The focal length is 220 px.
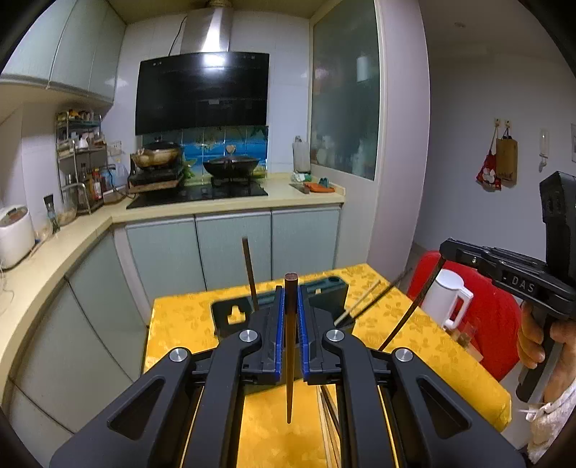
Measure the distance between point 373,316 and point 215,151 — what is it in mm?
1359

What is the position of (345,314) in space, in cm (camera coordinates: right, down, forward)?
(9.5, 12.4, 34.5)

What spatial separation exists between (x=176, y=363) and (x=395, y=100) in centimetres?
103.9

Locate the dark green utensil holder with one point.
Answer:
(234, 317)

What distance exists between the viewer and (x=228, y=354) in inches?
2.76

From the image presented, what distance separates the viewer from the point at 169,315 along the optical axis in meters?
0.461

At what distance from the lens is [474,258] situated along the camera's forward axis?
0.142m

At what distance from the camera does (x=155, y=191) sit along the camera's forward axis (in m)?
1.142

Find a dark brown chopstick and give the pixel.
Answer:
[289,360]

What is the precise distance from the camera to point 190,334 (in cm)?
42.1

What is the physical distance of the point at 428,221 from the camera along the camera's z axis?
6.593ft

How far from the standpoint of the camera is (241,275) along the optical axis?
115.5 cm

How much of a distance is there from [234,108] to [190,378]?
4.680ft

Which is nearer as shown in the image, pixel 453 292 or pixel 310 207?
pixel 453 292

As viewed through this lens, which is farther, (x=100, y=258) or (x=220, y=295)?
(x=100, y=258)

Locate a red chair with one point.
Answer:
(497,317)

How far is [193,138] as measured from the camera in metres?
1.273

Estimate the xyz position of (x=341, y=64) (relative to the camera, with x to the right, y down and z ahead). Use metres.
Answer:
(0.305, -0.983, 0.939)

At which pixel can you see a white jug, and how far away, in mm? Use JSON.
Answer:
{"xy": [446, 301], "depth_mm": 634}

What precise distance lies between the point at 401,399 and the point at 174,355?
0.259 ft

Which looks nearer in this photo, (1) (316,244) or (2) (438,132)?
(1) (316,244)

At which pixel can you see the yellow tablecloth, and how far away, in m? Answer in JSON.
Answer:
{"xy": [184, 317], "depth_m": 0.465}
